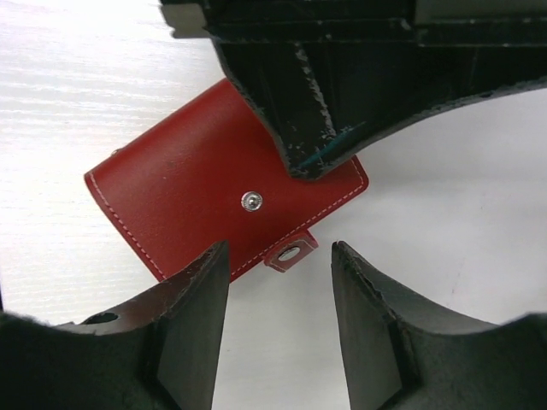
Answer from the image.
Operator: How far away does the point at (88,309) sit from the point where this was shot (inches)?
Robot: Estimated at 7.0 in.
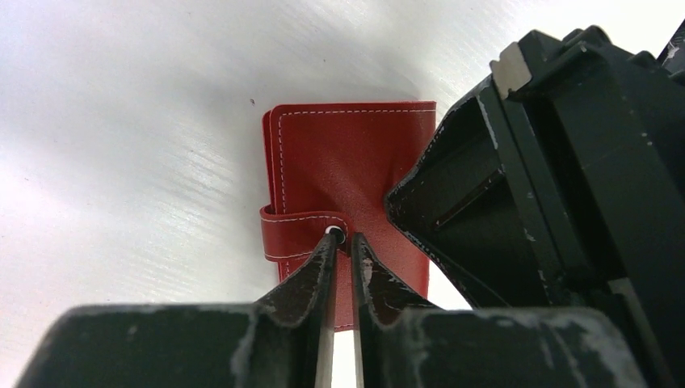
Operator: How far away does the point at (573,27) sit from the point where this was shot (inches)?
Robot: Estimated at 6.8 in.
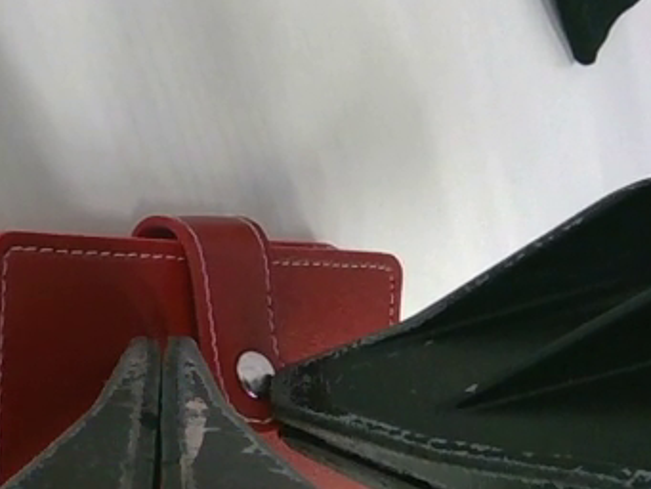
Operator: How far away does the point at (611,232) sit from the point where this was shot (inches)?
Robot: Estimated at 5.7 in.
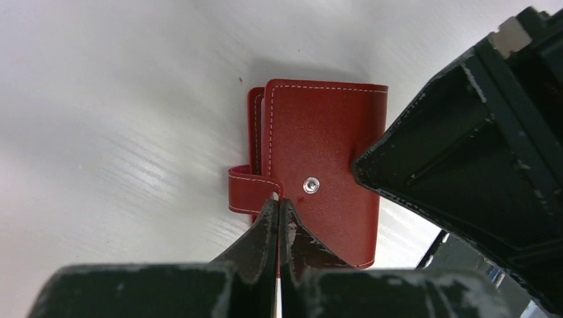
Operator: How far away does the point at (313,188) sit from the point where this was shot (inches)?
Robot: Estimated at 6.4 in.
